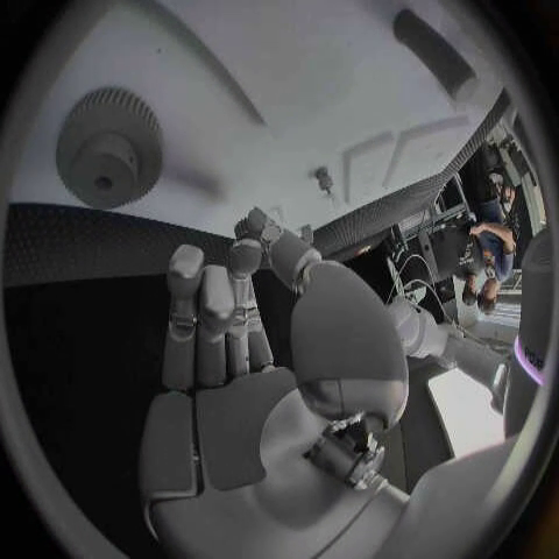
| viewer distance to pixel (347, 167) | 134 mm |
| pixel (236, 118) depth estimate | 69 mm |
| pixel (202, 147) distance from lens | 77 mm |
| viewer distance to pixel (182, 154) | 75 mm |
